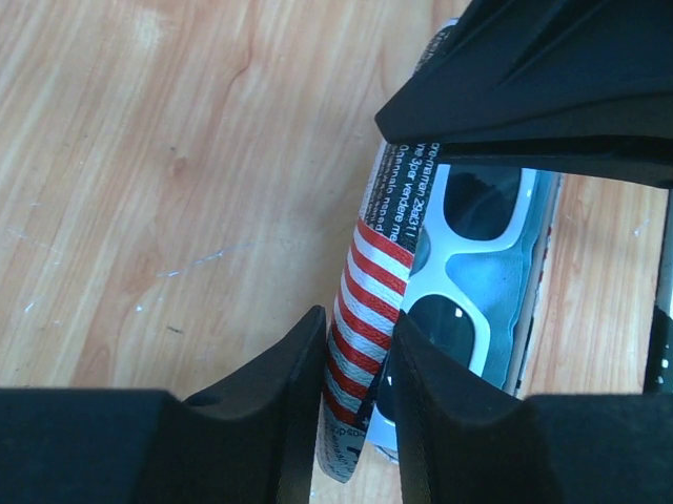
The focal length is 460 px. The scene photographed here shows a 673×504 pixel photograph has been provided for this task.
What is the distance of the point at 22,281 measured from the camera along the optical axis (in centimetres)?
18.5

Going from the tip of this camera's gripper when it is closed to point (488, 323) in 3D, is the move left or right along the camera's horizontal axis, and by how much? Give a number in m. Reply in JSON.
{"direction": "right", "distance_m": 0.051}

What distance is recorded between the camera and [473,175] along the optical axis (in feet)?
0.572

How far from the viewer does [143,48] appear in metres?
0.208

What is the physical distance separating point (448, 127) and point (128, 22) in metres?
0.169

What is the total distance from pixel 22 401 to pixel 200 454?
16 millimetres

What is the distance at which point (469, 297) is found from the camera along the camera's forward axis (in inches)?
6.55

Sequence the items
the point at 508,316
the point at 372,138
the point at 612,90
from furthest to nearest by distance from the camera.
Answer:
the point at 372,138
the point at 508,316
the point at 612,90

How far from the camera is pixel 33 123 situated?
0.195 metres

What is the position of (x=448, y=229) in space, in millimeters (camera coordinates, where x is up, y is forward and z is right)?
(8, 169, 42)

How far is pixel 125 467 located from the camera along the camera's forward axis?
3.1 centimetres

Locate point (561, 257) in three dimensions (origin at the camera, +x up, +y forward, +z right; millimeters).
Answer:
(-3, 238, 121)

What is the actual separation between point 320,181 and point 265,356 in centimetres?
13.1

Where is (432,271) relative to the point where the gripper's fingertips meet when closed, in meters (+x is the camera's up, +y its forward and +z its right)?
(0.013, 0.016, 0.029)

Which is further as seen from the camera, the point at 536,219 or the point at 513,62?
the point at 536,219

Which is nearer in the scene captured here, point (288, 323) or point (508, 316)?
point (508, 316)

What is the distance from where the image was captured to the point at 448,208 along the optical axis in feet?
0.558

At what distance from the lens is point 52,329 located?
7.29 inches

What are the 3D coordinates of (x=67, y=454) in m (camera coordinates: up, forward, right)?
(-0.014, 0.032, -0.018)

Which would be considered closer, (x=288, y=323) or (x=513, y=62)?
(x=513, y=62)

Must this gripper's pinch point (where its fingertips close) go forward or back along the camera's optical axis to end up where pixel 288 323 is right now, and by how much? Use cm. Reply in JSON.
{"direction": "forward", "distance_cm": 5.5}

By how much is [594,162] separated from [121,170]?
0.593 feet

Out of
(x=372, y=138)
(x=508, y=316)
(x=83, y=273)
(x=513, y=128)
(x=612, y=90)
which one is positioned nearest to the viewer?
(x=612, y=90)

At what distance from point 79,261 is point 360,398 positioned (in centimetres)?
13.4

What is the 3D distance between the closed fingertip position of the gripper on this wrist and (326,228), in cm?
7.3

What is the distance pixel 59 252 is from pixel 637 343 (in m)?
0.288

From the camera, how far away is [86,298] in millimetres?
189
